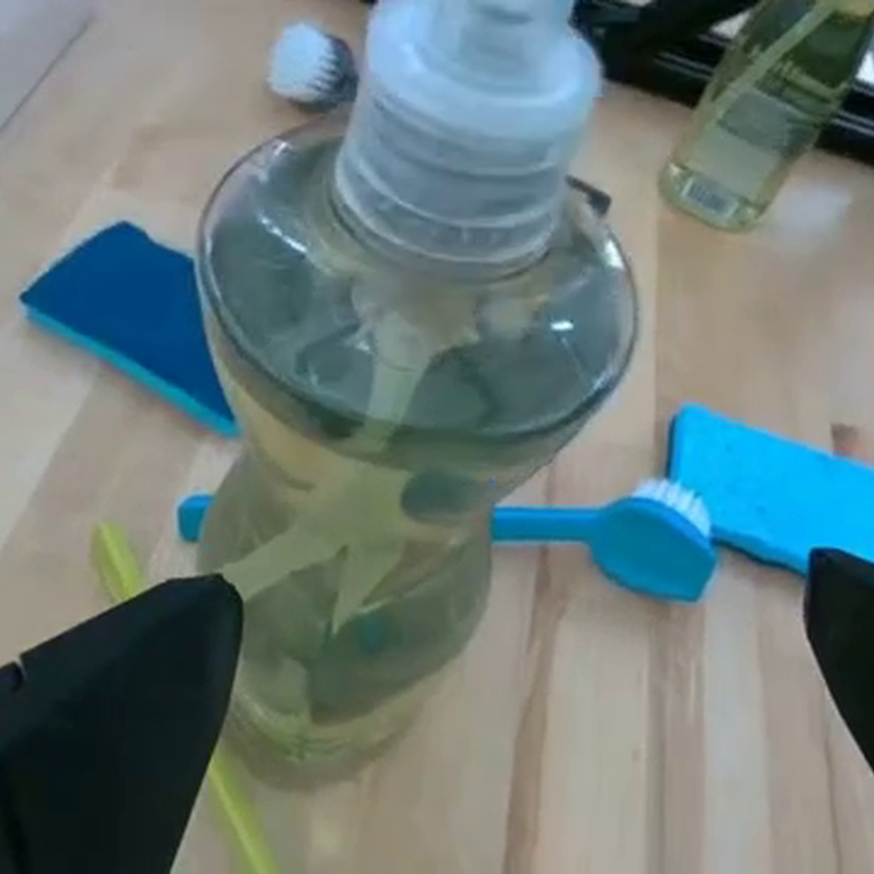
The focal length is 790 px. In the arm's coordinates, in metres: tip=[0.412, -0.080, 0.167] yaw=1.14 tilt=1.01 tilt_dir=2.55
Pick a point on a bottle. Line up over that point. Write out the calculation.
Bottle: at (416, 413)
Spot straight below the gripper: (337, 823)
Gap right in the picture: about -0.019 m (measured parallel to the ground, though from here the point appears right of the landing spot)
Gap up in the picture: about 0.012 m
Picture right, in the arm's axes = (cos(yaw), sin(yaw)) = (cos(1.14), sin(1.14)) = (0.418, 0.909)
Picture up, in the arm's axes = (-sin(yaw), cos(yaw)) = (-0.909, 0.418)
Move = gap right * picture right + gap up * picture up = -0.019 * (0.418, 0.909) + 0.012 * (-0.909, 0.418) = (-0.019, -0.012) m
Goal = tip + move = (0.412, -0.080) + (-0.019, -0.012) = (0.393, -0.092) m
Length of the move = sqrt((-0.019)^2 + (-0.012)^2) = 0.022 m
Lined up already (within 0.02 m)? 0.022 >= 0.02, so no
